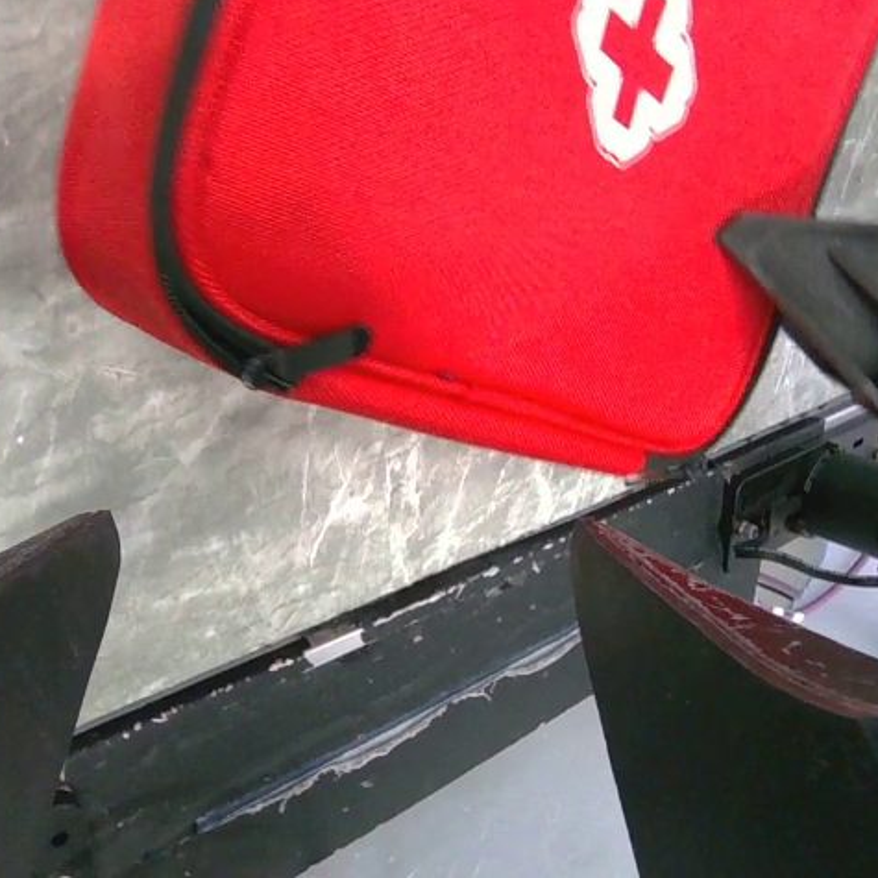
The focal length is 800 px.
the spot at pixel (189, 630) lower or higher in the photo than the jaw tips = lower
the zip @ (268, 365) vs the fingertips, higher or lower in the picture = higher
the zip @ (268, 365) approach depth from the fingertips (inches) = 1.9
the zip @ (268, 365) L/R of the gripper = left
